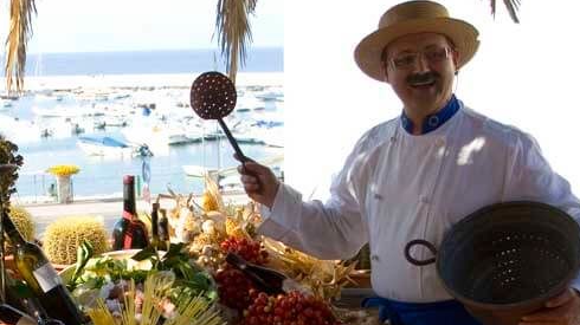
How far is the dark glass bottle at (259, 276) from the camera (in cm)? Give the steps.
Edges: (226, 262), (283, 286)
Actual size ≈ 18.9 cm
Apparent size = √((283 − 226)² + (286 − 262)²) = 62 px
Focal length ≈ 950 px
Depth = focal length × actual size / apparent size = 950 × 18.9 / 62 = 289.6 cm
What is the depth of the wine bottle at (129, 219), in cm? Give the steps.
Edges: (131, 174), (131, 249)
Actual size ≈ 26.9 cm
Apparent size = 249 − 174 = 75 px
Depth = focal length × actual size / apparent size = 950 × 26.9 / 75 = 340.7 cm
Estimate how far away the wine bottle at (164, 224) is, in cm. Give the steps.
Edges: (162, 208), (164, 246)
Actual size ≈ 14.3 cm
Apparent size = √((164 − 162)² + (246 − 208)²) = 38 px
Depth = focal length × actual size / apparent size = 950 × 14.3 / 38 = 357.5 cm
